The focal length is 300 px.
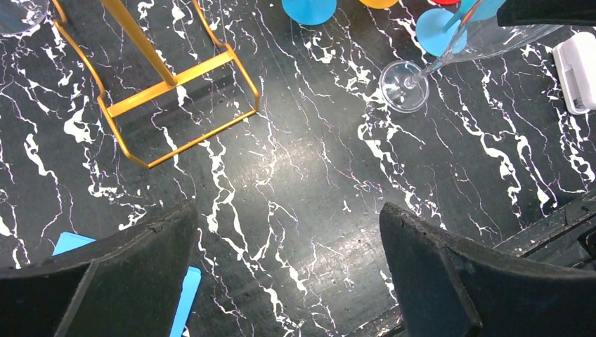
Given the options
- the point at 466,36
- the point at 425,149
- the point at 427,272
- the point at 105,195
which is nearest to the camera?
the point at 427,272

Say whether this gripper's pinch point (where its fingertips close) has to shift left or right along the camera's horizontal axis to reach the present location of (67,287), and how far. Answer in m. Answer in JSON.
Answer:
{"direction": "left", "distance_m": 0.045}

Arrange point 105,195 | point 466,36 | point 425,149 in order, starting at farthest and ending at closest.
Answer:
point 425,149, point 105,195, point 466,36

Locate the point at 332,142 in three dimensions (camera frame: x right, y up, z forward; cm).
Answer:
(5.0, 3.7, 38.2)

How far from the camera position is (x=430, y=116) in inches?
15.77

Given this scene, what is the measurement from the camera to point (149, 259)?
9.9 centimetres

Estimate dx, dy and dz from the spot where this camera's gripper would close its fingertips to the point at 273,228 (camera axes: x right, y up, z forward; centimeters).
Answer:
(-2.0, -5.0, 20.9)

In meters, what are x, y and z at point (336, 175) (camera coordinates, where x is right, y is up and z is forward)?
(0.054, -0.005, 0.376)

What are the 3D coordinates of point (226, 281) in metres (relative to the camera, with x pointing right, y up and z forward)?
(-0.075, -0.125, 0.344)

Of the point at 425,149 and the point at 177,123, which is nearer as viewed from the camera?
the point at 177,123

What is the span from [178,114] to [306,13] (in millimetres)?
214

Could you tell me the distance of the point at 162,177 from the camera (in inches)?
13.95

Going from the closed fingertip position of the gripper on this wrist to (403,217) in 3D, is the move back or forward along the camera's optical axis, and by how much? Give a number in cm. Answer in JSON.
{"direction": "back", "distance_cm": 3.0}

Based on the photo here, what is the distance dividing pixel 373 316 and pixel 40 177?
415 millimetres

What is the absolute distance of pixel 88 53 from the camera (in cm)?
36.7

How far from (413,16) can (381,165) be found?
0.220 metres

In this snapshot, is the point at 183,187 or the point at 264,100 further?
the point at 264,100

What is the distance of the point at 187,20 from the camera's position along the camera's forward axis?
387mm

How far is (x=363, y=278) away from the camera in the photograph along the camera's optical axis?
36.0 centimetres

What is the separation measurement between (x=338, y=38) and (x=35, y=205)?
0.416 metres

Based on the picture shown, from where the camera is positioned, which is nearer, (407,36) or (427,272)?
(427,272)

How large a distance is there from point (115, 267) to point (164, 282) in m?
0.034

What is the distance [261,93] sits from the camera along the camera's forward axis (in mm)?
382

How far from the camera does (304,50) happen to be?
39.7cm

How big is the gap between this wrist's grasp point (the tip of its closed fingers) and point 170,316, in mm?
68

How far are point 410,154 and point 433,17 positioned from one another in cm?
20.2

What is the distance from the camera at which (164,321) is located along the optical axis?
0.111 meters
